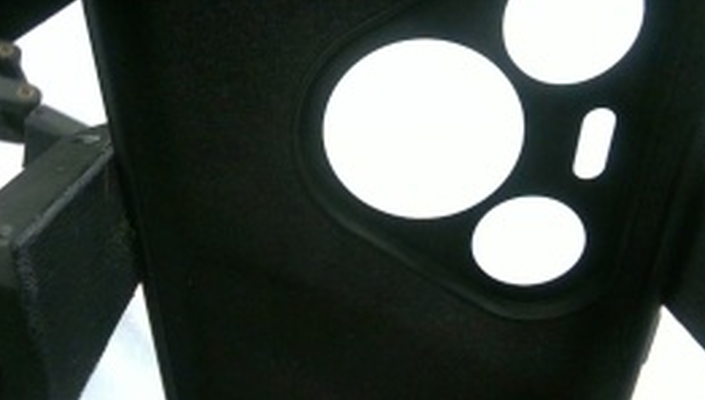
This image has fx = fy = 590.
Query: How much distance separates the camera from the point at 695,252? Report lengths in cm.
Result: 8.4 centimeters
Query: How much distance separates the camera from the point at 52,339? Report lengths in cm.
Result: 7.1 centimeters
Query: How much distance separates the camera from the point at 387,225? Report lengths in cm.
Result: 8.7 centimeters
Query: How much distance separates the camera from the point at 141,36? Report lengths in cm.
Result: 7.5 centimeters
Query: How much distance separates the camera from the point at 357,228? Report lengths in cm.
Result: 8.7 centimeters
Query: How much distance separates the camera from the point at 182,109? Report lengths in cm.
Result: 8.0 centimeters
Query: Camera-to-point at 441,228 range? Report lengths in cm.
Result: 8.7 centimeters
